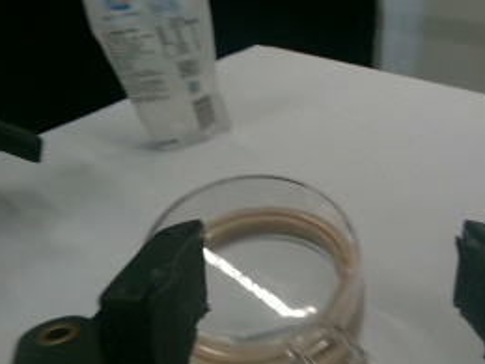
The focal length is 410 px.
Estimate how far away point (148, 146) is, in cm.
42.4
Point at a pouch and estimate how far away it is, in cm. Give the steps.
Pixel: (157, 64)
Edge pixels: (118, 76), (215, 59)
Apparent size = sqrt((215 - 118)^2 + (76 - 59)^2) = 98 px
Actual size: about 9.1 cm
Depth = focal length * actual size / apparent size = 410 * 9.1 / 98 = 38.1 cm
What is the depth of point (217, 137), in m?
0.424
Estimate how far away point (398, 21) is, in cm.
171.5
